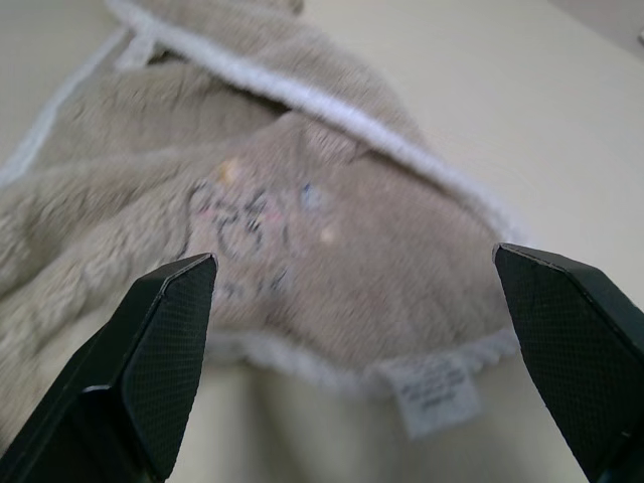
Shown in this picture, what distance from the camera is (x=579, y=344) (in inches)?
2.75

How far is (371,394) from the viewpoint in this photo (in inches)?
4.77

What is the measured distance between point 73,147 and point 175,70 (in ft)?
0.202

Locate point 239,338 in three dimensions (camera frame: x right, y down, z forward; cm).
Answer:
(-2.4, 3.1, 12.4)

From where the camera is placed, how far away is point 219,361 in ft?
0.395

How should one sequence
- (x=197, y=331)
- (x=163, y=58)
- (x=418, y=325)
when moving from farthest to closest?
(x=163, y=58), (x=418, y=325), (x=197, y=331)

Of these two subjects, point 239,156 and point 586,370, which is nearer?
point 586,370

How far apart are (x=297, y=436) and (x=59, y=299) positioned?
0.080m

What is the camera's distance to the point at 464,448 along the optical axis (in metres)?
0.114

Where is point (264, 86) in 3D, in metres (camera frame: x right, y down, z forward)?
(-0.023, -0.069, 0.175)

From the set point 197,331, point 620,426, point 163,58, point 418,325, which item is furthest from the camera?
point 163,58

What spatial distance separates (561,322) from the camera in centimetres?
7.5

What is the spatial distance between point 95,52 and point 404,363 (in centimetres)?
19.8

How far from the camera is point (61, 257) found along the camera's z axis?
0.123 meters

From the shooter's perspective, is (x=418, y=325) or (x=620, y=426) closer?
(x=620, y=426)

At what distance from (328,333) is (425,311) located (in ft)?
0.115

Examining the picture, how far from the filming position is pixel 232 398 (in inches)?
4.56

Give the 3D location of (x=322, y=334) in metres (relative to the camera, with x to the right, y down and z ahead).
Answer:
(0.002, 0.030, 0.128)

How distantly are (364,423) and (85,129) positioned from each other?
0.156m

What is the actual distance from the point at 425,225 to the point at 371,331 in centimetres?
5.2

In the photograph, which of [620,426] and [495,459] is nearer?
[620,426]

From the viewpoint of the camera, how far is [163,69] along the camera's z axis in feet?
0.616

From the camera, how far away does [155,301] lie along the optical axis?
7.0 cm
